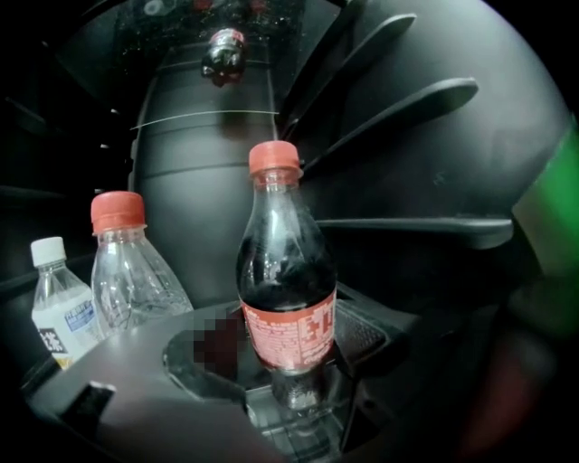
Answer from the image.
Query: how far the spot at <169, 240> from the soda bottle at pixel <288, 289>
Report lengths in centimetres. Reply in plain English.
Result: 24.9 cm
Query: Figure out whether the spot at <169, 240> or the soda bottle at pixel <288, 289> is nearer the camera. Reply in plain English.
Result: The soda bottle at pixel <288, 289>.
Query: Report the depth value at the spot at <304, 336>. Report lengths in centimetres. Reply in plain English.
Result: The camera is 6.2 cm from the spot at <304, 336>.
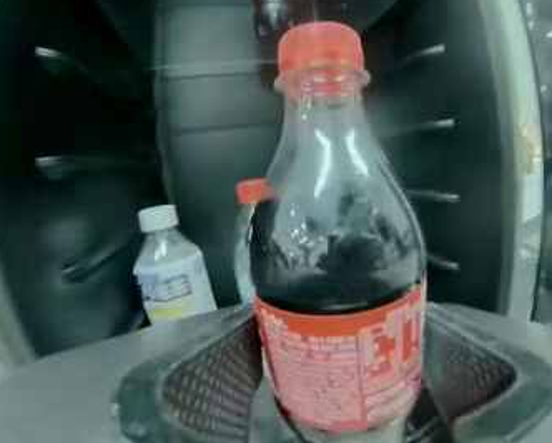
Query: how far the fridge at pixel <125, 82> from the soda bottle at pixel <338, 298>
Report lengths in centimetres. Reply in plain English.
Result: 32.8 cm
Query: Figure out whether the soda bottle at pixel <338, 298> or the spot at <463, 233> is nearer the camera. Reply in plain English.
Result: The soda bottle at pixel <338, 298>.
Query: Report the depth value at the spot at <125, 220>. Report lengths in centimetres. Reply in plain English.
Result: The camera is 25.4 cm from the spot at <125, 220>.
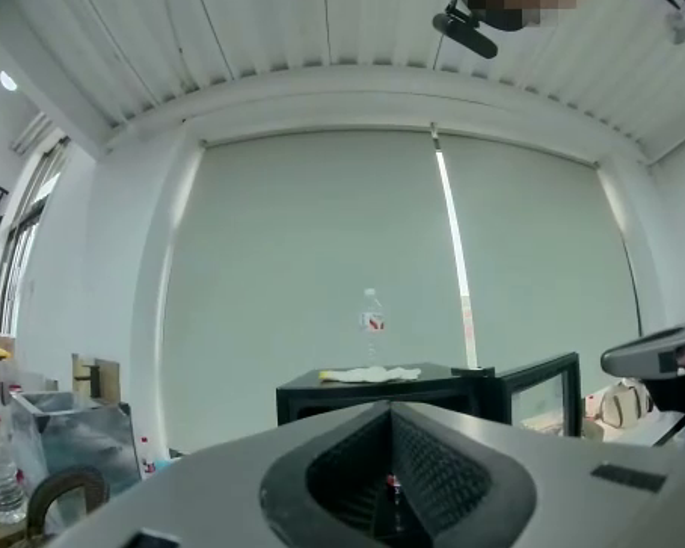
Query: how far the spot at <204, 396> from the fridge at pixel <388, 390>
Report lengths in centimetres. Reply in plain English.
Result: 124.8 cm
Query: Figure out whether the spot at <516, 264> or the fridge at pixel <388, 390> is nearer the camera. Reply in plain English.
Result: The fridge at pixel <388, 390>.
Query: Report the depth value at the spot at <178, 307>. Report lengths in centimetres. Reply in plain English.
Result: The camera is 129.3 cm from the spot at <178, 307>.
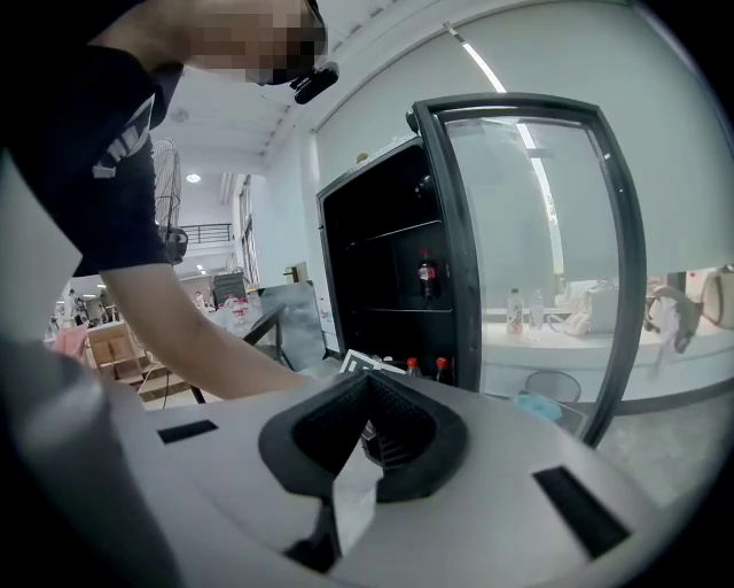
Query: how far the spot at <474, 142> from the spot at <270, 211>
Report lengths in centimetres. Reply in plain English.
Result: 269.8 cm
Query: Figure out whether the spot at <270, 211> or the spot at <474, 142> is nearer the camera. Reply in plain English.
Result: The spot at <474, 142>.
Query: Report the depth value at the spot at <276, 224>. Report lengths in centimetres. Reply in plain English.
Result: The camera is 216.9 cm from the spot at <276, 224>.
